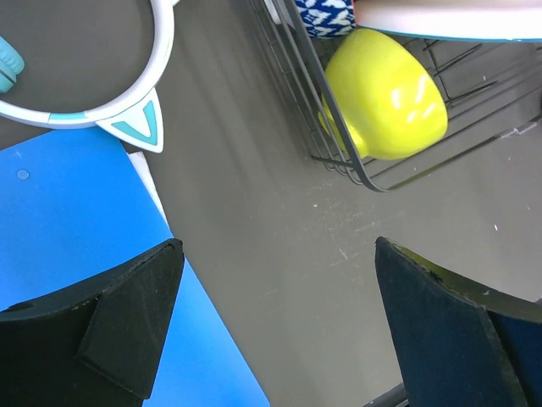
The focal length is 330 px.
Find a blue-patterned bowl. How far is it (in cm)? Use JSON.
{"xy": [326, 17], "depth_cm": 24.1}
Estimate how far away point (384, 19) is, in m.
0.22
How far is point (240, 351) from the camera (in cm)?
31.7
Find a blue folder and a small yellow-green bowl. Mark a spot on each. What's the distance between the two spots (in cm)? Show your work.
Blue folder: at (76, 220), depth ≈ 26.6 cm
Small yellow-green bowl: at (385, 93), depth ≈ 22.3 cm
Gap in the image plane ≈ 25.2 cm
Depth gap = 26.6 - 22.3 = 4.3 cm
Total distance = √(gap in the image plane² + depth gap²) = √(25.2² + 4.3²) = 25.6 cm
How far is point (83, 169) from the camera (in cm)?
26.7
